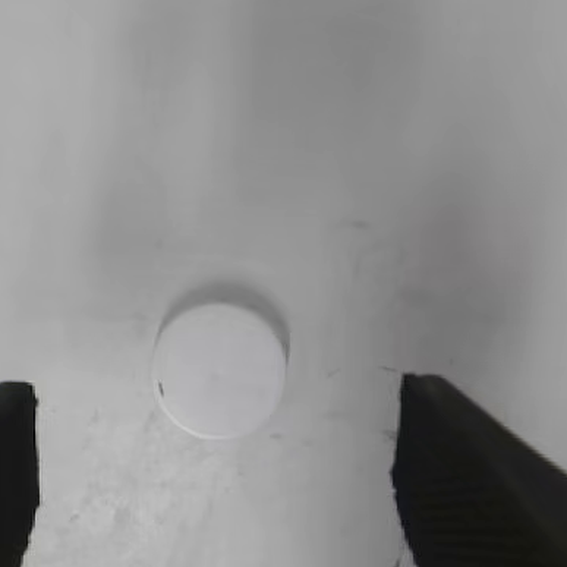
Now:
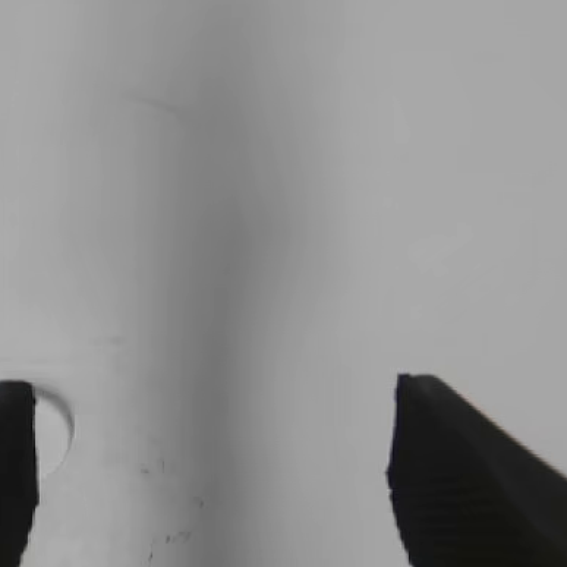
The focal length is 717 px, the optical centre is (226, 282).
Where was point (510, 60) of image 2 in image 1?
out of view
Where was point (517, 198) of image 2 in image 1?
out of view
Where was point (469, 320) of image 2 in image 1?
out of view
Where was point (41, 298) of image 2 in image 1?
[240, 139]
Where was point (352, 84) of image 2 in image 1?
out of view
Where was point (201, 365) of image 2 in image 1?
[495, 253]
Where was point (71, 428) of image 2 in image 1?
[283, 346]
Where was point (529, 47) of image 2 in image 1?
out of view
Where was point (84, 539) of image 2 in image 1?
[301, 516]
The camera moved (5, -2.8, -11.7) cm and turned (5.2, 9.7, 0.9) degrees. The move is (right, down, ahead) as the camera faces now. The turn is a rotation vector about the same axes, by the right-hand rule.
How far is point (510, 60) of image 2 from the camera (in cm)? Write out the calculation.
Match in image 1: out of view, so can't triangulate
Estimated depth ≈ 34.3 cm
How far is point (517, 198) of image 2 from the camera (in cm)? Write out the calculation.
Match in image 1: out of view, so can't triangulate
Estimated depth ≈ 34.3 cm
